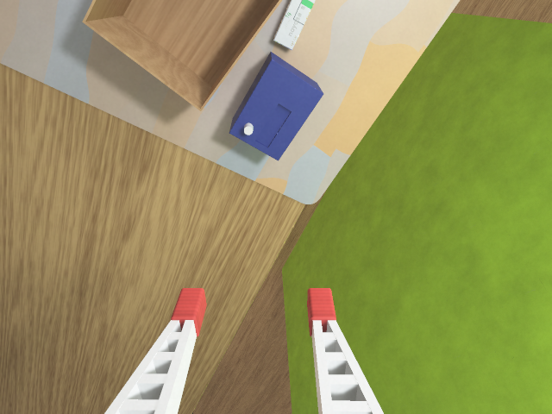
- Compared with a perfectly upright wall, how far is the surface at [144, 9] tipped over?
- 90 deg
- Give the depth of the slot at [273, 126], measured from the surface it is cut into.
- 0.3 centimeters
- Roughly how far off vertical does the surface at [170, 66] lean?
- 0 deg
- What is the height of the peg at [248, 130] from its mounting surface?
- 1.1 centimeters
